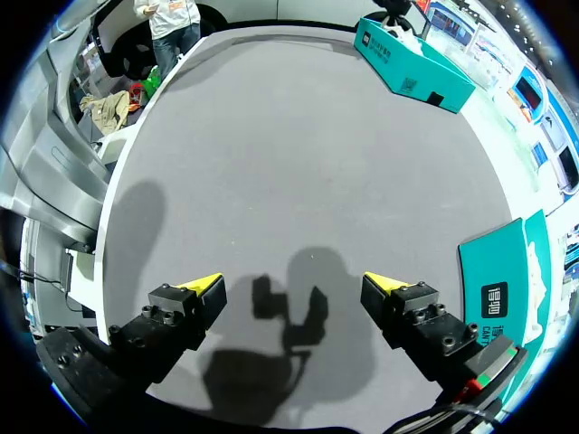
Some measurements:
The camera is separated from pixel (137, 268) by 7.9 inches.
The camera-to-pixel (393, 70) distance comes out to 13.8 inches.
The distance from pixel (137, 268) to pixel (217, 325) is 5.8 inches.
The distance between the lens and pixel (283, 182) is 10.4 inches.
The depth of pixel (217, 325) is 7.3 inches.
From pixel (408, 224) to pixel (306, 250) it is 6.2 inches.
